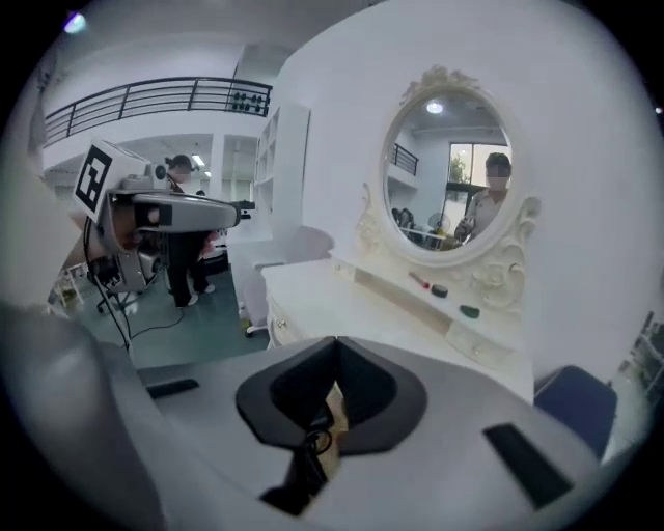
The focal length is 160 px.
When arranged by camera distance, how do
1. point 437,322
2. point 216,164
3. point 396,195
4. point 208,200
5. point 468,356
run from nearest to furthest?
point 208,200 → point 468,356 → point 437,322 → point 396,195 → point 216,164

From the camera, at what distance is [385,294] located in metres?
0.557

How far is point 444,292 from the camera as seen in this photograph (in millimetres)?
382

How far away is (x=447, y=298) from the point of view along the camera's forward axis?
0.378 meters

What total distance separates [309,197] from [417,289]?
0.994 meters

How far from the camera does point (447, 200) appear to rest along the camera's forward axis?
0.419 m

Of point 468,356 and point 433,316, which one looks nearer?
point 468,356

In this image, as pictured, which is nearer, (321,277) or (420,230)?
(420,230)

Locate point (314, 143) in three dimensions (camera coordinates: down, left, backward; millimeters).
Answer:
(-856, 144, -969)

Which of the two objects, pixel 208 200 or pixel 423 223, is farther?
pixel 423 223

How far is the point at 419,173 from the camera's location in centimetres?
47.4

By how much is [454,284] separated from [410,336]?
211 mm

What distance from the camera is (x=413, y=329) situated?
1.267 feet

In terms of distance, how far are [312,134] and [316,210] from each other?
1.985 feet

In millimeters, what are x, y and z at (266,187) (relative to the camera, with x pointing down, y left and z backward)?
(-739, 676, -1386)

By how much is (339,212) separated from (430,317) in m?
0.666

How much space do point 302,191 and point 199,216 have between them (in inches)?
48.51

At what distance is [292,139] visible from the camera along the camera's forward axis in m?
1.008

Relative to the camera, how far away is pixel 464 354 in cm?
28.6

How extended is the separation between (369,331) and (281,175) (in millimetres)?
1214

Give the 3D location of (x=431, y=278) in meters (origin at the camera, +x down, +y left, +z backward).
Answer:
(0.053, -0.313, -0.462)

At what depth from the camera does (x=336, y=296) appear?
1.729ft

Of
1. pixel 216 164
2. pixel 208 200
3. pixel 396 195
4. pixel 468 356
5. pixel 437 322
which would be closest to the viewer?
pixel 208 200
